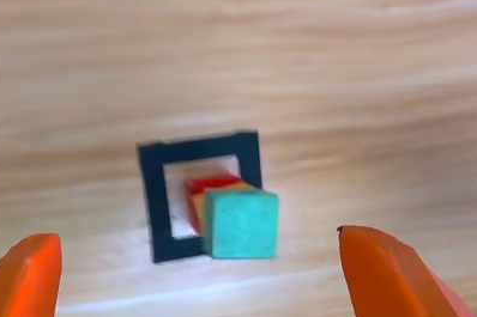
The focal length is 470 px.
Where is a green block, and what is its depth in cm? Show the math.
Pixel: (241, 217)
Endpoints: (204, 224), (277, 224)
Span in the image = 277 - 204 = 73 px
Real span ~ 4.7 cm
Distance = focal length * real span / span in the image = 470 * 4.7 / 73 = 30.3 cm
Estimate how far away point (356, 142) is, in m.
0.402
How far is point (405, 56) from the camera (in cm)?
39.3
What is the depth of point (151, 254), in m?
0.403
